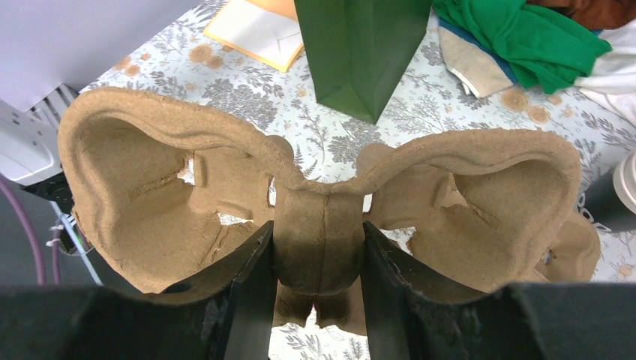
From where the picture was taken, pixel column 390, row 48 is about 424 mm away.
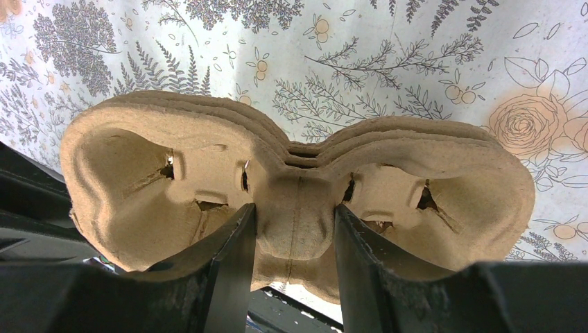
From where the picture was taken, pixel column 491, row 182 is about 124 mm away.
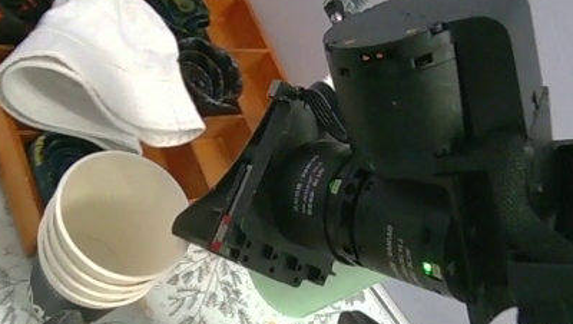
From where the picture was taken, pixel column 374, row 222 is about 267 mm away.
